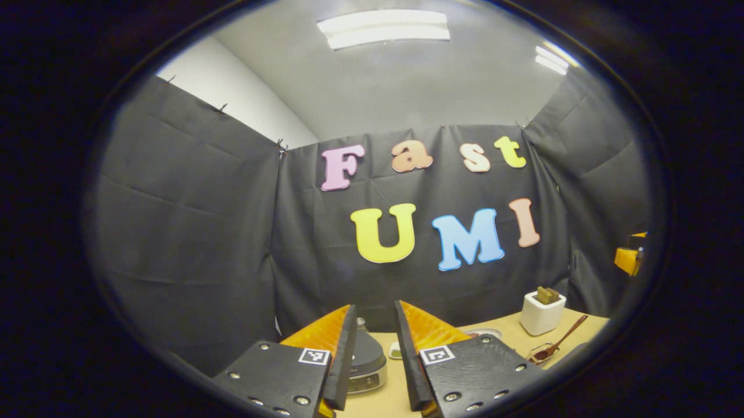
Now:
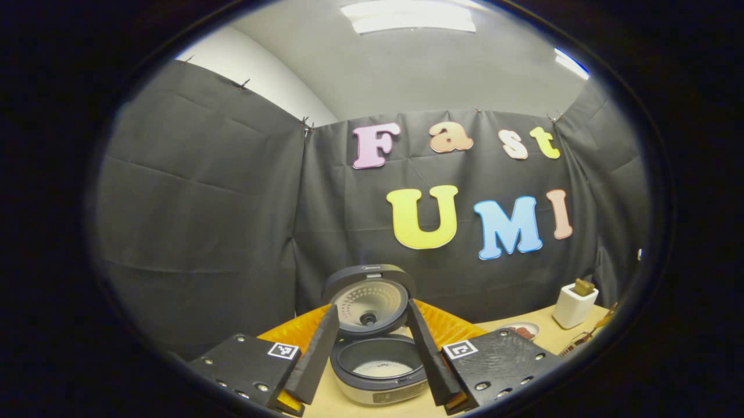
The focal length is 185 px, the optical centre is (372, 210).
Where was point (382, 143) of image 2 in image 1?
[348, 165]
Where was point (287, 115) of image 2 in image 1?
[263, 139]
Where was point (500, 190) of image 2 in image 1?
[459, 204]
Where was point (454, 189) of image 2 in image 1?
[413, 207]
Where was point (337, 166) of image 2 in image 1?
[307, 188]
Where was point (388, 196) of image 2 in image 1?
[352, 216]
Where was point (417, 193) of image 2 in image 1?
[378, 212]
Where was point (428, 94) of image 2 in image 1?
[401, 109]
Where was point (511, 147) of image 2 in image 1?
[472, 161]
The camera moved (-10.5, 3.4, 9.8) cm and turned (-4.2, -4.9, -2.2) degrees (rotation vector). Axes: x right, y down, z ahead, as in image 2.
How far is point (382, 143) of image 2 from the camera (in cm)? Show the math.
In image 1: (348, 165)
Lens distortion: too large to triangulate
Depth by eye ≈ 103.6 cm
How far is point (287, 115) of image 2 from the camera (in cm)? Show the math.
In image 1: (263, 139)
Lens distortion: too large to triangulate
Depth by eye ≈ 107.7 cm
